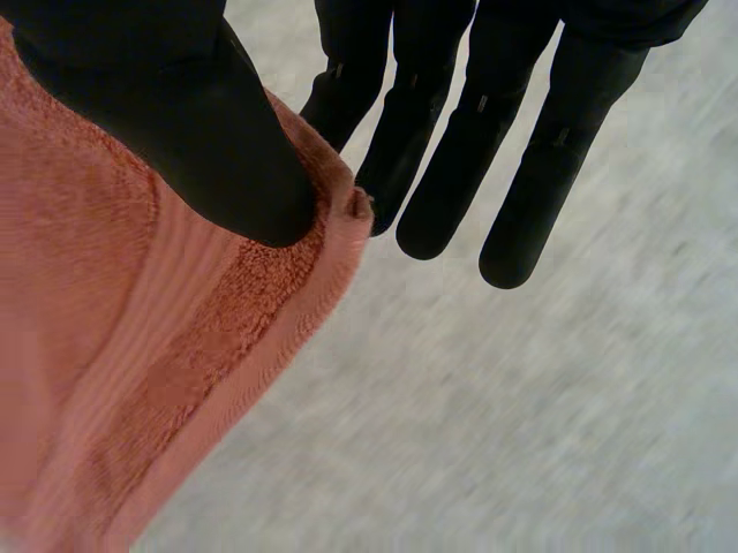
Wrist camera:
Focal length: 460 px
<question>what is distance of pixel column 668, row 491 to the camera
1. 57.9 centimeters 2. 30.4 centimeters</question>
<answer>1.</answer>
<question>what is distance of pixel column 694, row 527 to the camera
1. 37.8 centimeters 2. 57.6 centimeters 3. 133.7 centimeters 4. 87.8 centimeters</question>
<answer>2.</answer>
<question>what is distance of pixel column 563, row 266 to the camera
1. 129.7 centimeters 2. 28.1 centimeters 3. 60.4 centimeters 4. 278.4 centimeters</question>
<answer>3.</answer>
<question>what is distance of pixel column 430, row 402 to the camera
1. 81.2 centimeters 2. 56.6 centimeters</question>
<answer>2.</answer>
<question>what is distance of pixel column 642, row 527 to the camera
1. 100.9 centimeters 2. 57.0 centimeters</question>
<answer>2.</answer>
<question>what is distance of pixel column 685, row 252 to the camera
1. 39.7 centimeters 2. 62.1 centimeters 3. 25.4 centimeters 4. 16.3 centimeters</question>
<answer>2.</answer>
